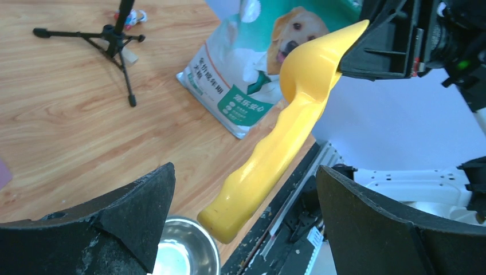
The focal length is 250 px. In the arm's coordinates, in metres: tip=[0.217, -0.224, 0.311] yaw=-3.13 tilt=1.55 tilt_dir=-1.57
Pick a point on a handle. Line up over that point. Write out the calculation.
Handle: pixel (249, 184)
Where the gripper would land: (245, 168)
Offset right in the image ≈ -0.002 m
Offset up in the image ≈ -0.014 m
Image right, in the arm's axes = (cos(yaw), sin(yaw)) = (cos(-3.13), sin(-3.13)) = (-1.000, -0.012)
Image up, in the arm's axes = (-sin(yaw), cos(yaw)) = (0.012, -1.000)
Move = offset right × image right + offset up × image up = -0.002 × (-1.000, -0.012) + (-0.014) × (0.012, -1.000) = (0.002, 0.014) m
Goal = tip + move = (0.217, -0.224) + (0.002, 0.014) = (0.219, -0.210) m
Distance to move = √(0.002² + 0.014²) = 0.014 m
Lined up before moving (within 0.02 m)? 0.014 < 0.02, so yes
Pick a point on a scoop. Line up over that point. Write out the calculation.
Scoop: pixel (309, 74)
Where the gripper would land: (245, 168)
Offset right in the image ≈ 0.027 m
Offset up in the image ≈ 0.067 m
Image right, in the arm's axes = (cos(yaw), sin(yaw)) = (cos(-3.13), sin(-3.13)) = (-1.000, -0.012)
Image up, in the arm's axes = (-sin(yaw), cos(yaw)) = (0.012, -1.000)
Move = offset right × image right + offset up × image up = 0.027 × (-1.000, -0.012) + 0.067 × (0.012, -1.000) = (-0.026, -0.067) m
Goal = tip + move = (0.217, -0.224) + (-0.026, -0.067) = (0.191, -0.291) m
Distance to move = √((-0.026)² + (-0.067)²) = 0.072 m
Lined up before moving (within 0.02 m)? 0.072 ≥ 0.02, so no
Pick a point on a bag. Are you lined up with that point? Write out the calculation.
Bag: pixel (228, 77)
Where the gripper would land: (245, 168)
Offset right in the image ≈ 0.070 m (as if seen from straight overhead; perspective puts the point's pixel left of the landing spot)
Offset up in the image ≈ 0.310 m
Image right, in the arm's axes = (cos(yaw), sin(yaw)) = (cos(-3.13), sin(-3.13)) = (-1.000, -0.012)
Image up, in the arm's axes = (-sin(yaw), cos(yaw)) = (0.012, -1.000)
Move = offset right × image right + offset up × image up = 0.070 × (-1.000, -0.012) + 0.310 × (0.012, -1.000) = (-0.066, -0.311) m
Goal = tip + move = (0.217, -0.224) + (-0.066, -0.311) = (0.151, -0.535) m
Distance to move = √((-0.066)² + (-0.311)²) = 0.318 m
Lined up (within 0.02 m)? 0.318 ≥ 0.02, so no
